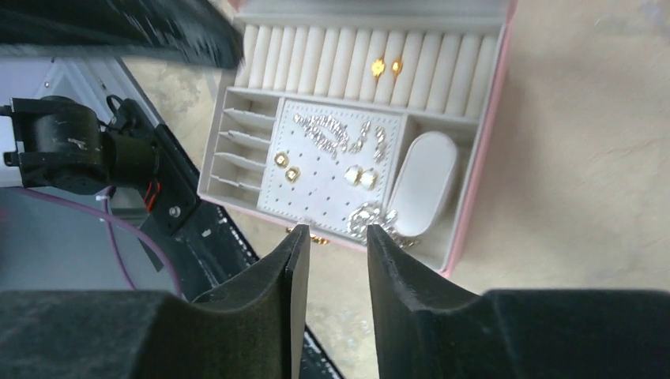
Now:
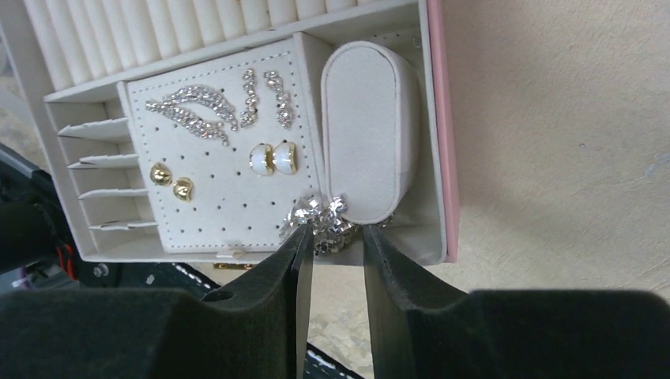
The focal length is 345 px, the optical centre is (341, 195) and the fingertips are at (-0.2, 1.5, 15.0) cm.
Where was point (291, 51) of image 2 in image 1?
[397, 122]
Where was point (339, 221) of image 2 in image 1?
[388, 227]
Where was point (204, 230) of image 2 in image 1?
[292, 204]
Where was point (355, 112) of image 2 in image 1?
[423, 169]
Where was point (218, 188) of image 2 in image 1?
[315, 181]
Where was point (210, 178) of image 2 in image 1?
[313, 174]
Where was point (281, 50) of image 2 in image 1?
[392, 118]
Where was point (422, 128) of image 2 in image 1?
[456, 193]
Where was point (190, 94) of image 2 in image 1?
[325, 121]
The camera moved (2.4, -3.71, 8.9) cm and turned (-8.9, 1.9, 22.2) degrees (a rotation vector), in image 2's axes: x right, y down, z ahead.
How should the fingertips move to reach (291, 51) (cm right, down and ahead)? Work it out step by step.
In image 1: (397, 122)
Lens distortion: small
Without the rotation = (397, 122) rotated by (8.9, -1.9, -22.2) degrees = (344, 51)
Parallax in x = 344 - 291 = 53 px
Pixels from centre = 344 - 341 = 3 px
Depth = (focal length · move right - pixels from centre · move ahead) / parallax = (345 · 2.4 - 3 · 8.9) / 53 = (828 - 26.7) / 53 = 801.3 / 53 = 15.1 cm
Right of the camera = (x - centre x) · depth / focal length = (291 - 341) · 15.1 / 345 = -2.2 cm
Down from the camera = (y - centre y) · depth / focal length = (51 - 195) · 15.1 / 345 = -6.3 cm
From the fingertips = (right, down, depth) - fingertips = (-2.2, -6.3, 15.1) - (-0.2, 1.5, 15.0) = (-2.0, -7.8, 0.1) cm
Between the fingers? no
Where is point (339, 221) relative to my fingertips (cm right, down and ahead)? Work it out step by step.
In image 1: (388, 227)
Lens distortion: small
Without the rotation = (388, 227) rotated by (8.9, -1.9, -22.2) degrees = (375, 157)
Parallax in y = 157 - 221 = -64 px
Pixels from centre = 157 - 195 = -38 px
Depth = (focal length · move down - pixels from centre · move ahead) / parallax = (345 · (-3.71) - (-38) · 8.9) / (-64) = (-1279.95 - (-338.2)) / (-64) = -941.75 / (-64) = 14.7 cm
Right of the camera = (x - centre x) · depth / focal length = (339 - 341) · 14.7 / 345 = -0.1 cm
Down from the camera = (y - centre y) · depth / focal length = (221 - 195) · 14.7 / 345 = 1.1 cm
From the fingertips = (right, down, depth) - fingertips = (-0.1, 1.1, 14.7) - (-0.2, 1.5, 15.0) = (0.1, -0.4, -0.3) cm
Between the fingers? yes
